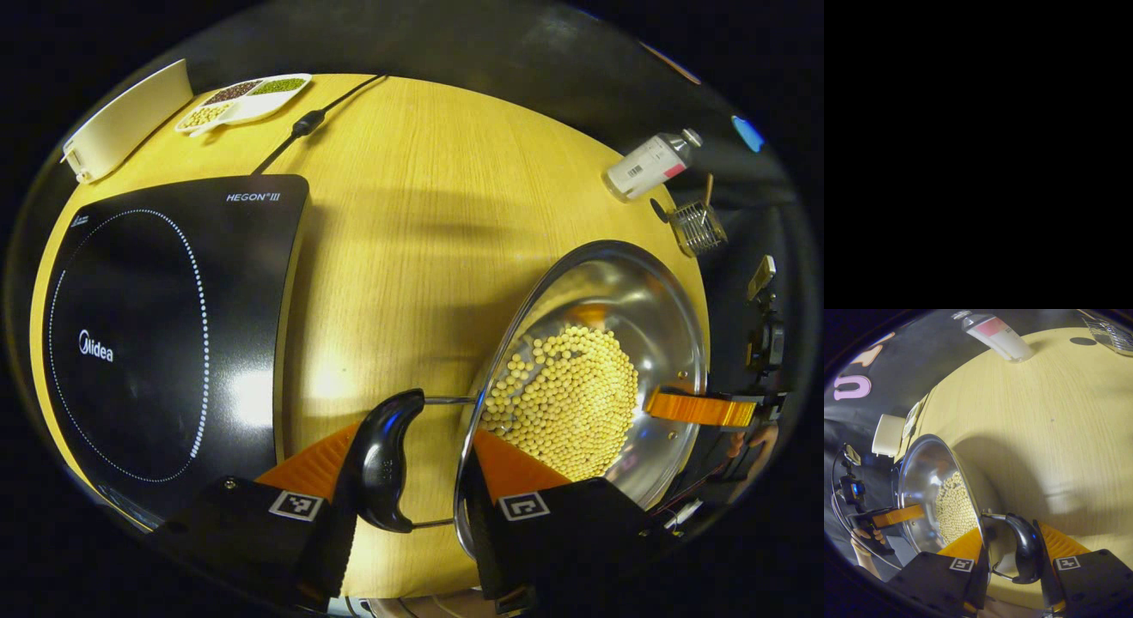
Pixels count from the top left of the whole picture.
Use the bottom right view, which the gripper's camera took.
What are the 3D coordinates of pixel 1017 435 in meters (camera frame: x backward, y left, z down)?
(-0.173, -0.049, -0.043)

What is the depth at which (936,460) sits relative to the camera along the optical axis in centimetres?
24.9

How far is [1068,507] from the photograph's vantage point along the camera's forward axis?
4.59 inches

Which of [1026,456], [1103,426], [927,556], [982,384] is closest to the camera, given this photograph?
[927,556]

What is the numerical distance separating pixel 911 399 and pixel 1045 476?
0.655m

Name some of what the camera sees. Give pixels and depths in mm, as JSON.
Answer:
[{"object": "pot", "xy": [921, 472], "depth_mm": 272}]

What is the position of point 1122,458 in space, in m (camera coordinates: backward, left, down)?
(-0.079, -0.138, -0.007)

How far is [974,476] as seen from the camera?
0.441 feet

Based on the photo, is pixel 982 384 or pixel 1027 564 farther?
pixel 982 384

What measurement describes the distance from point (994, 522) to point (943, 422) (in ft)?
0.963

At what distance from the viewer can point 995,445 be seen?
0.645 feet

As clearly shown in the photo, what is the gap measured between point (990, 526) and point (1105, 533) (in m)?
0.126

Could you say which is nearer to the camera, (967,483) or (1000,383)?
(967,483)

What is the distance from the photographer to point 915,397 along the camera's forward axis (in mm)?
514

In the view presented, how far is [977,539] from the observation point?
10.1cm

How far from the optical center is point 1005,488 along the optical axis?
178 mm

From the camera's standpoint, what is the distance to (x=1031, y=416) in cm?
16.0

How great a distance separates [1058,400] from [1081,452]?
0.272 ft
